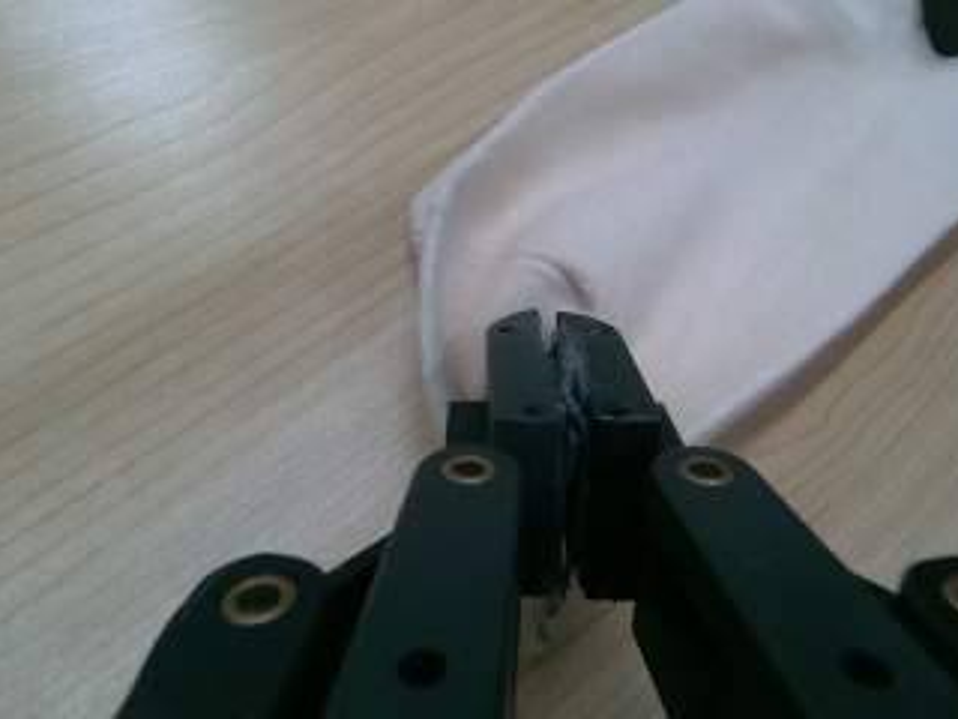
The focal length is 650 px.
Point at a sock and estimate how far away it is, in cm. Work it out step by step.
Location: (746, 193)
Edge pixels: (602, 49), (828, 340)
Span in pixels = √((828 - 602)² + (340 - 49)²) = 368 px
True span ≈ 7.5 cm
Distance from the camera = focal length · true span / span in pixels = 650 · 7.5 / 368 = 13.2 cm
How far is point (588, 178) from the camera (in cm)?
12.7
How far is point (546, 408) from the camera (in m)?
0.078
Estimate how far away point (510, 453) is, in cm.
7.7
